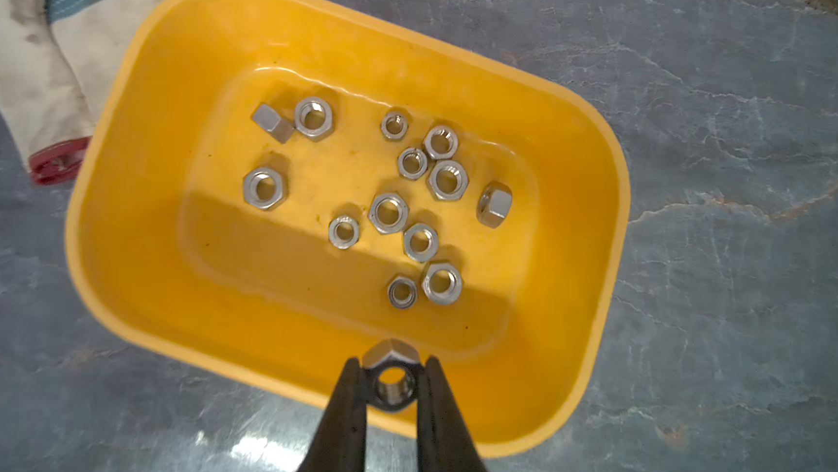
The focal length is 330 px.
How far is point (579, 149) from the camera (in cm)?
17.7
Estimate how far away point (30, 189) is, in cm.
20.4
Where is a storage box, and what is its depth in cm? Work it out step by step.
Pixel: (160, 30)
Edge pixels: (98, 126), (609, 305)
Apparent size = √((609 - 98)² + (305 - 126)²) = 541 px
True size ≈ 24.8 cm
Depth = focal length · true size / apparent size = 330 · 24.8 / 541 = 15.1 cm
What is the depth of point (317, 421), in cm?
20.3
